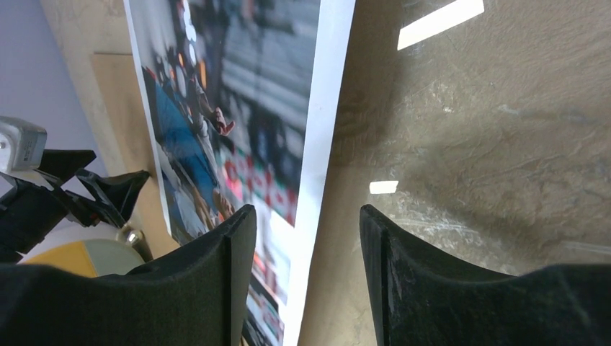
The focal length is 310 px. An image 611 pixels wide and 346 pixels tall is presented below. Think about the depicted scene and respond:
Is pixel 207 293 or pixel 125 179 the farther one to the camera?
pixel 125 179

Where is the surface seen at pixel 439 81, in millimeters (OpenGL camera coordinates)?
(51, 38, -123)

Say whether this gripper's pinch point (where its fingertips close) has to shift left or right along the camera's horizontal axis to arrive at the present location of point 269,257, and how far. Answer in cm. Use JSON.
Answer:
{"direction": "left", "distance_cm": 2.8}

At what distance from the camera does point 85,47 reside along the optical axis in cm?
47.3

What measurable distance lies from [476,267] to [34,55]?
85.7 cm

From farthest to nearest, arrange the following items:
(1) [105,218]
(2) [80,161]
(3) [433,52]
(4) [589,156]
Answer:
(2) [80,161] > (1) [105,218] > (3) [433,52] > (4) [589,156]

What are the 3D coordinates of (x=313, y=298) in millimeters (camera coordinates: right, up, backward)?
(1, -95, -246)

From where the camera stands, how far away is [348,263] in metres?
0.20

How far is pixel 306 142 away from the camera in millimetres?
153

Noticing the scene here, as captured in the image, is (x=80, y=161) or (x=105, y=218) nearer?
(x=105, y=218)

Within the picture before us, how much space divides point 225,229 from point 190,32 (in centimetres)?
16.7

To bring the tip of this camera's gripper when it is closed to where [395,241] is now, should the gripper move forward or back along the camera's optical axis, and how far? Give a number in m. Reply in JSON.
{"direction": "back", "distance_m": 0.055}

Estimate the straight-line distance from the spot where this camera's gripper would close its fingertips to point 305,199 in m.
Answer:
0.02

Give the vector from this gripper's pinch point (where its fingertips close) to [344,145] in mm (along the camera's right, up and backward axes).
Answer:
(19, 33, -21)

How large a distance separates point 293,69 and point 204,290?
0.10 m

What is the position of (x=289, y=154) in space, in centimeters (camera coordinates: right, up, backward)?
(-1.2, 1.3, -16.5)

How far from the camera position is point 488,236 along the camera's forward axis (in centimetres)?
13.0

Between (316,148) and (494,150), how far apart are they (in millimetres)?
74

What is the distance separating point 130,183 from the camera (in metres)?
0.40

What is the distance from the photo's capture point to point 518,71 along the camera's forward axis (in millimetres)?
104

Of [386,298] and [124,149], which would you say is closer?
[386,298]

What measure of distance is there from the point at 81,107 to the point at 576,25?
2.731ft

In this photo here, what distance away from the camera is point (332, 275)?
21.7 cm

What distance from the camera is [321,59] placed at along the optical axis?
12.9 centimetres

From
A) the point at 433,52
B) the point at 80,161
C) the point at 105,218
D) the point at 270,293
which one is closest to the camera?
the point at 433,52

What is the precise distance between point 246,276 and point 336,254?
95 millimetres

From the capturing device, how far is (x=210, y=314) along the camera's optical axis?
7.8 cm
